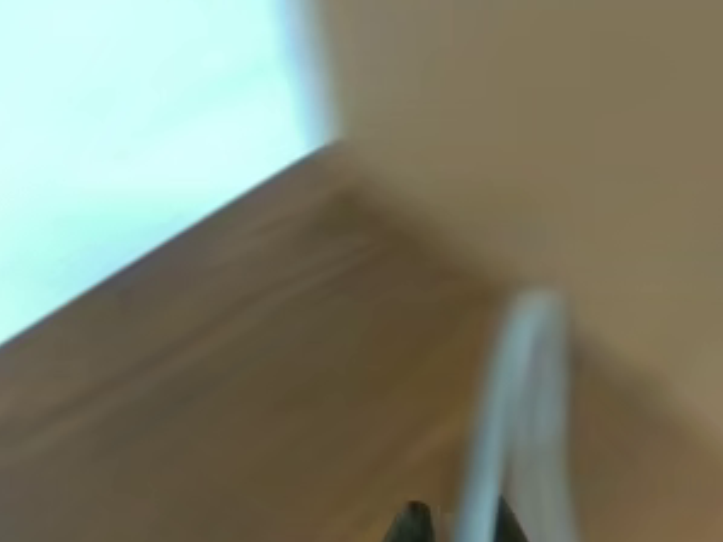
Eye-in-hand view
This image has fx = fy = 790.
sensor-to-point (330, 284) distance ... 28 inches
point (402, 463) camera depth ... 23 inches
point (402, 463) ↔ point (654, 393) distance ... 8 inches
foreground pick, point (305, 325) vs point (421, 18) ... point (421, 18)
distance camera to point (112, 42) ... 25 inches
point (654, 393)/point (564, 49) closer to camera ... point (564, 49)
